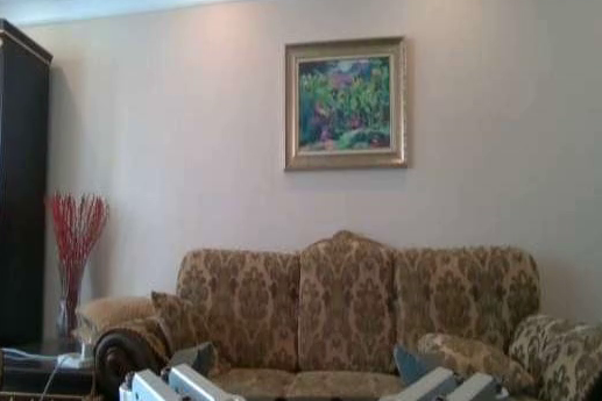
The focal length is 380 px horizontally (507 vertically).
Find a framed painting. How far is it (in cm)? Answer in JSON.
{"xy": [345, 87], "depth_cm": 249.3}
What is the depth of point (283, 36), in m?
2.60
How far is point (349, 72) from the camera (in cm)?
249.2
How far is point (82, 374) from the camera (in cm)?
175.7
